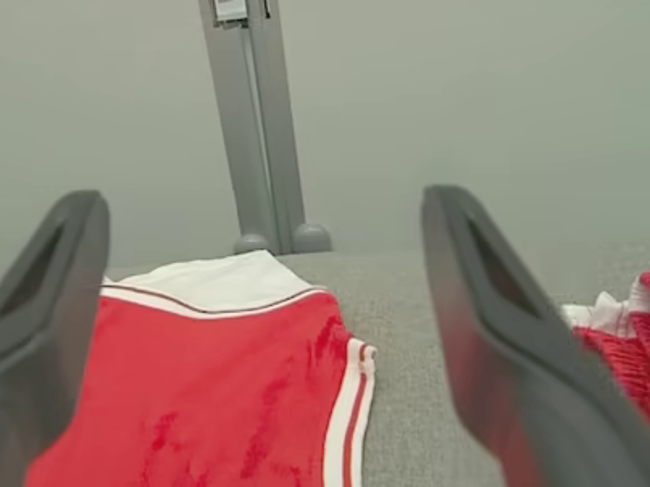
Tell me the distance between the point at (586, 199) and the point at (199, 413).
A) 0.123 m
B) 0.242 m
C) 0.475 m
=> C)
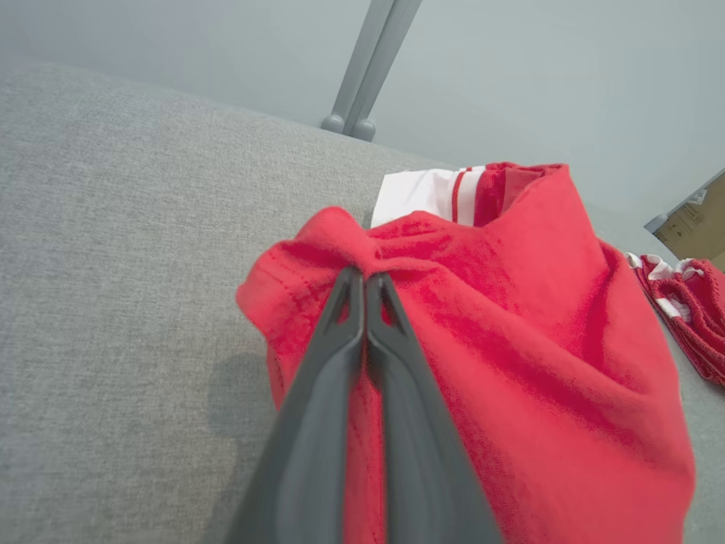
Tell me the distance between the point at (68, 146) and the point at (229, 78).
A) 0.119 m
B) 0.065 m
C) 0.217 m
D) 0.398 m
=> D)
